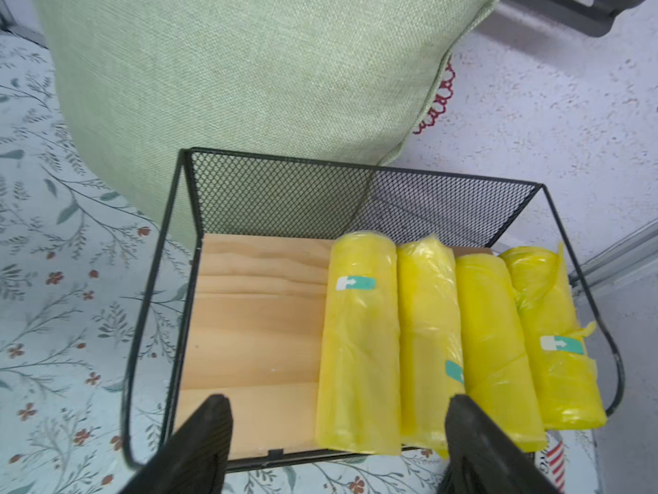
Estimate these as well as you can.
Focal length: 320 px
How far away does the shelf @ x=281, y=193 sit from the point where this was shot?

Its depth is about 27.2 centimetres.

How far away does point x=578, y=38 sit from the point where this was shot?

Its depth is about 35.1 centimetres.

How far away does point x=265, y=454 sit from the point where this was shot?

Its depth is about 20.9 centimetres.

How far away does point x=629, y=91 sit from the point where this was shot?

Its depth is about 36.9 centimetres.

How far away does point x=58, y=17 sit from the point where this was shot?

Its depth is about 26.5 centimetres.

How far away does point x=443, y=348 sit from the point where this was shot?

Its depth is about 21.0 centimetres.

